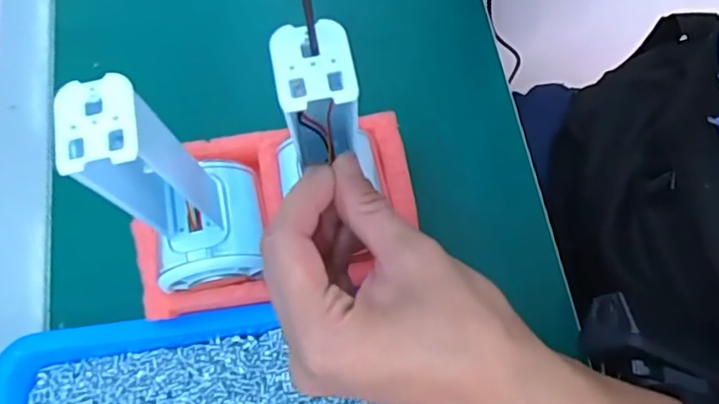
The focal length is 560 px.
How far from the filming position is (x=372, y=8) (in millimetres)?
438

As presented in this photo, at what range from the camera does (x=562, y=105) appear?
1.739 feet

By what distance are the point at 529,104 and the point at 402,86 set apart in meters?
0.160

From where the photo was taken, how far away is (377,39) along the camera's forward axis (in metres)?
0.441

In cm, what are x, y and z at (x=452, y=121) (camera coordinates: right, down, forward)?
(7.1, -6.2, 43.5)

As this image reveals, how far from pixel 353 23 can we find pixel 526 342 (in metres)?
0.310

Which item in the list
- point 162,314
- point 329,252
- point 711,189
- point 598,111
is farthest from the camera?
point 598,111

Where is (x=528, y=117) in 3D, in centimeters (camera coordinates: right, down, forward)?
(16.1, -8.0, 53.5)

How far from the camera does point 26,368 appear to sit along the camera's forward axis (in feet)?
0.982

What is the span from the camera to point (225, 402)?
0.298 m

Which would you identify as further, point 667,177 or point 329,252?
point 667,177

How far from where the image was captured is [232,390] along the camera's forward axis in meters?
0.299

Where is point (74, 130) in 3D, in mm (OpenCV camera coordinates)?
(-91, -23, 180)

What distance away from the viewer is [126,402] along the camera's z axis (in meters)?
0.302

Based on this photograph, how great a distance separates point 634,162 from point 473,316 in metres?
0.246

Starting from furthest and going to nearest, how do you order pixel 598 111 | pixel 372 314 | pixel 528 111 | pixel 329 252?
1. pixel 528 111
2. pixel 598 111
3. pixel 329 252
4. pixel 372 314

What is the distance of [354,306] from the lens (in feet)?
0.623

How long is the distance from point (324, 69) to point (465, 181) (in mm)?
246

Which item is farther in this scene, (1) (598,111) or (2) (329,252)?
(1) (598,111)

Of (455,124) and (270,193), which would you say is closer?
(270,193)

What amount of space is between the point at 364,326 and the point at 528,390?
0.062 m

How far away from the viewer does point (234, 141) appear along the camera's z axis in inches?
12.26

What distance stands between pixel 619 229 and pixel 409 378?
0.789 feet
